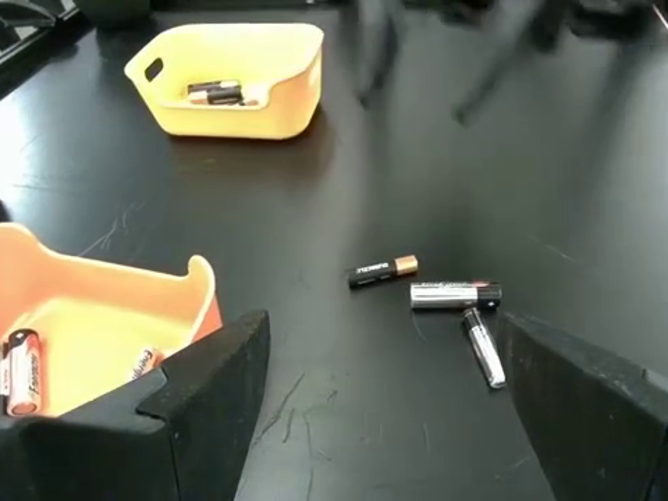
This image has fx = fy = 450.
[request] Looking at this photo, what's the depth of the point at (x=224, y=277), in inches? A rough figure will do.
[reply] Looks like 12 inches.
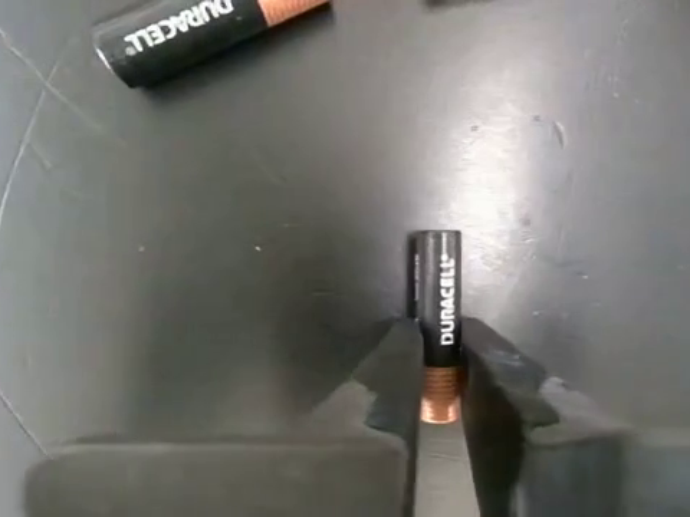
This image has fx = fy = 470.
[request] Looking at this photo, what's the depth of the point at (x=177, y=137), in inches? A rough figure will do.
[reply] Looks like 4 inches.
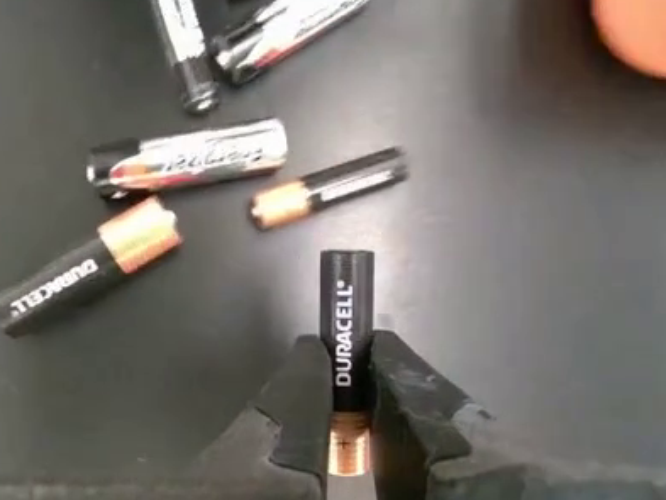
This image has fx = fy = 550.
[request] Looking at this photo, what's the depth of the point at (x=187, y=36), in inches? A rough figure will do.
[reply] Looks like 6 inches.
